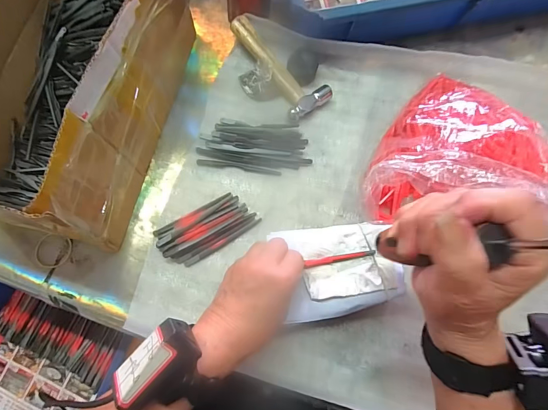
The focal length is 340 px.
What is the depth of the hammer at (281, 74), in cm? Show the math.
Edges: (243, 15), (310, 114)
Actual span parallel to the image plane ~ 15.4 cm
Span in the image = sqrt((310 - 243)**2 + (114 - 15)**2) = 120 px
Distance = focal length * actual span / span in the image = 340 * 15.4 / 120 = 43.6 cm
